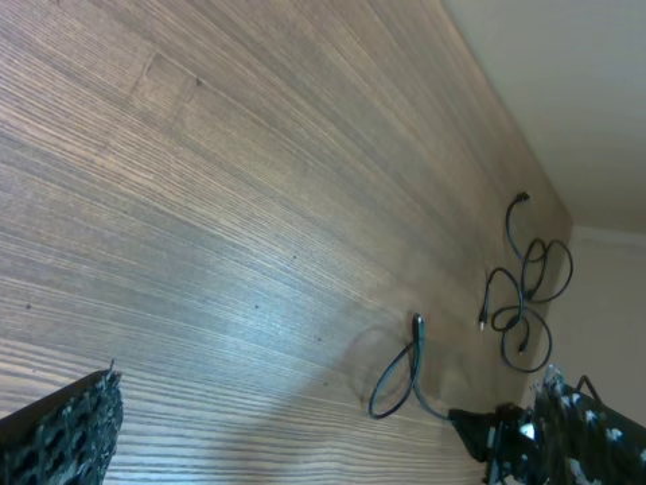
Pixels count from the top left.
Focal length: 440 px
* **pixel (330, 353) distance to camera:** 49.5 cm
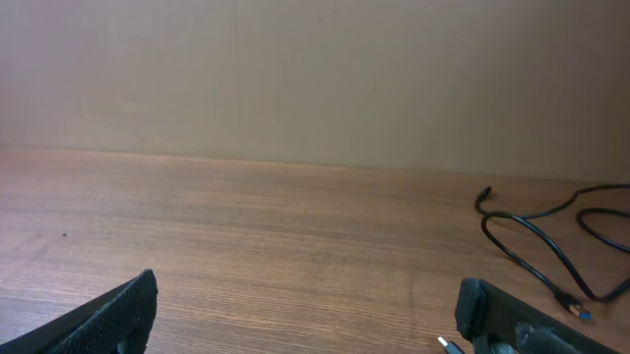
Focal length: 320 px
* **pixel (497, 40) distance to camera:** 49.9 cm
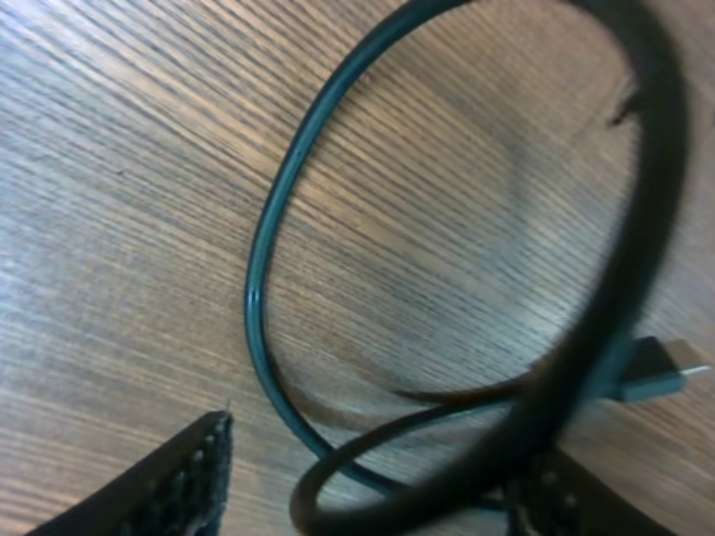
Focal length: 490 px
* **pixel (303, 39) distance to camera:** 12.3 cm
